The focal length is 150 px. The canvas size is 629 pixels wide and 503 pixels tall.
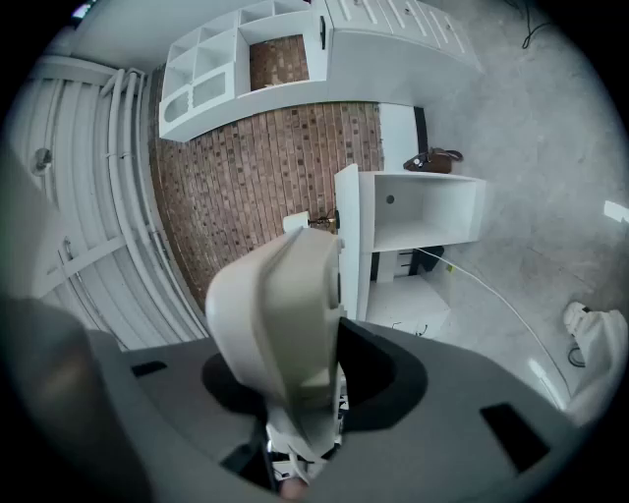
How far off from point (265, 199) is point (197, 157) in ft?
2.426

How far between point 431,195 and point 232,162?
142.9cm

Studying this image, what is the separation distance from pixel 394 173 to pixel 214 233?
54.68 inches

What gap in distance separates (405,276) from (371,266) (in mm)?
351

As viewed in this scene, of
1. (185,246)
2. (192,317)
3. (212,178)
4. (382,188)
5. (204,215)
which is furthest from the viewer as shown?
(192,317)

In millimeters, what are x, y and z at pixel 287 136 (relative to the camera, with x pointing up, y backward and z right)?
(800, -888, -190)

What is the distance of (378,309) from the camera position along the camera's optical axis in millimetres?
890

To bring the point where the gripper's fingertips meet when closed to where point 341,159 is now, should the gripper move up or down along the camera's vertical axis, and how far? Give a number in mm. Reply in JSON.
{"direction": "up", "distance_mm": 686}

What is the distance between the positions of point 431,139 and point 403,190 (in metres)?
0.469

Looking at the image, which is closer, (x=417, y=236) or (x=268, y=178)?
(x=417, y=236)

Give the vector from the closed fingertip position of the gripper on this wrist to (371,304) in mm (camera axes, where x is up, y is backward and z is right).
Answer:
(-320, -841, 393)

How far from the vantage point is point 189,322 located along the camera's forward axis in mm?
1331

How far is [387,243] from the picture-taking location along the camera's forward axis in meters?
0.634

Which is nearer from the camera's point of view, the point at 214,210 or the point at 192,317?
the point at 214,210

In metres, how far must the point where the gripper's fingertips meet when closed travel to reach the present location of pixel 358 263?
0.507

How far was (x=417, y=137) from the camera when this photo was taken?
0.794m

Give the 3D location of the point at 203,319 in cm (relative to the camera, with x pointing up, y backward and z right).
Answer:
(-95.3, -163.1, -149.8)

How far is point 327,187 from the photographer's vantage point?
1021 mm

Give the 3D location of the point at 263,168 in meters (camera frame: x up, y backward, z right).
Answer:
(0.596, -0.980, -0.371)

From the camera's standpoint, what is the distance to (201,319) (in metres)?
1.596

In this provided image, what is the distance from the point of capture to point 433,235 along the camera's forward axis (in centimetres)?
64.9

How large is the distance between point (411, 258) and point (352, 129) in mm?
1102

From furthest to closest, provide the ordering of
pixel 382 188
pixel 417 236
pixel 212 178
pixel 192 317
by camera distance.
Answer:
pixel 192 317 > pixel 212 178 > pixel 382 188 > pixel 417 236

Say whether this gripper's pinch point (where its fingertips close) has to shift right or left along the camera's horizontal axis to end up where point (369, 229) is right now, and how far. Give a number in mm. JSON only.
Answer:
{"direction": "right", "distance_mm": 221}

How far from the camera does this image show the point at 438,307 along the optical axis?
80.7 cm

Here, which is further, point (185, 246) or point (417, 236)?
point (185, 246)

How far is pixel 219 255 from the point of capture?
1.269 metres
